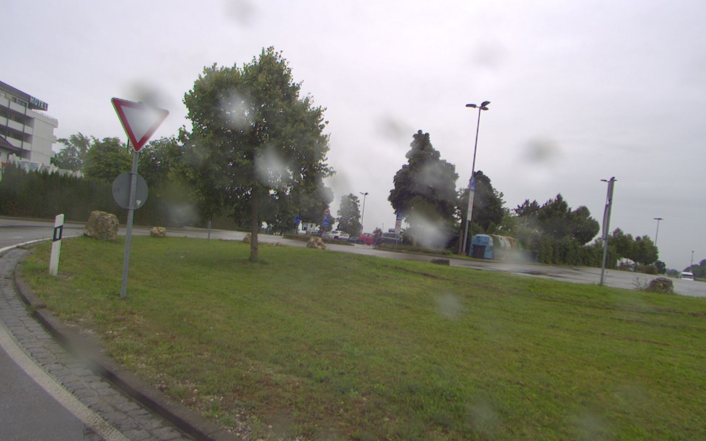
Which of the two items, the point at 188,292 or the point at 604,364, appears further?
the point at 188,292

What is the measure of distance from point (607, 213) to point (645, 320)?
372 centimetres

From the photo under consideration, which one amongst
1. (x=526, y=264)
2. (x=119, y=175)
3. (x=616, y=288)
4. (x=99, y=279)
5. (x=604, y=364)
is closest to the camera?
(x=604, y=364)

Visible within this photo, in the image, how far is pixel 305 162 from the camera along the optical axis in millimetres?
11099

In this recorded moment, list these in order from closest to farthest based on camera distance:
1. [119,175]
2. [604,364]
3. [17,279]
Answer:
[604,364] → [17,279] → [119,175]

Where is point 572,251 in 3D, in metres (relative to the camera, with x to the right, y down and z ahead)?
(21.89, 2.99, 44.29)

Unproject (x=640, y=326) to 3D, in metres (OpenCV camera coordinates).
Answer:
(5.24, 1.88, 8.03)

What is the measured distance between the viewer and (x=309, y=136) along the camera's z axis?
11299 millimetres

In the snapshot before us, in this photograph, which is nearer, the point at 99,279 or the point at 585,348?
the point at 585,348

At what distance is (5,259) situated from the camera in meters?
9.19

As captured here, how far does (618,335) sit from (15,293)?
9659mm

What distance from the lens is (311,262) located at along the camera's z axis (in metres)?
12.8

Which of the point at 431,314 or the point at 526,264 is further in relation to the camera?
the point at 526,264

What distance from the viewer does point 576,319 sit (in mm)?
8315

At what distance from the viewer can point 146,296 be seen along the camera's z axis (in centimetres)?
745

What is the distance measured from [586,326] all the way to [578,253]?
42.2 m

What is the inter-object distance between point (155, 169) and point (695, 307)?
4778 centimetres

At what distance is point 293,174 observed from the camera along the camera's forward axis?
11547mm

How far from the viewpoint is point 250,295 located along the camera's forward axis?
27.1ft

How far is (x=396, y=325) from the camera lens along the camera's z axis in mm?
7091

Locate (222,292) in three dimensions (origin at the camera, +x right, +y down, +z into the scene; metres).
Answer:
(-2.45, 1.31, 8.22)

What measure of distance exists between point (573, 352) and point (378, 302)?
3.56 meters

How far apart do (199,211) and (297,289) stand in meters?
4.35
